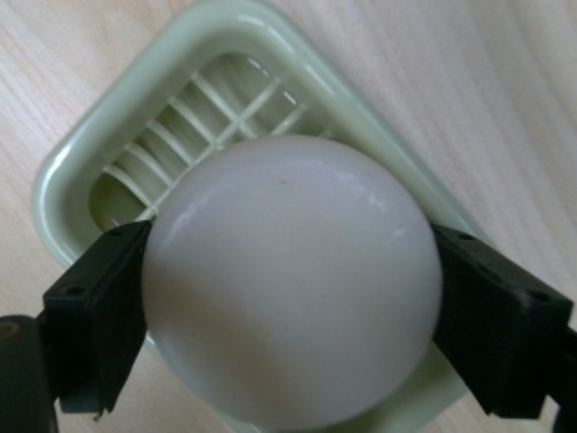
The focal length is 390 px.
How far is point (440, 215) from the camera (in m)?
0.084
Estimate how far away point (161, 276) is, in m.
0.075
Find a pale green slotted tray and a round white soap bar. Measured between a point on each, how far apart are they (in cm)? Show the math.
Pale green slotted tray: pixel (229, 82), depth ≈ 11.9 cm
Round white soap bar: pixel (291, 275), depth ≈ 7.3 cm
Offset across the image ≈ 5.3 cm
Depth offset = 11.9 - 7.3 = 4.6 cm
Distance = sqrt(offset across the image^2 + depth offset^2) = sqrt(5.3^2 + 4.6^2) = 7.0 cm
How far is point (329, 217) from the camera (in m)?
0.073
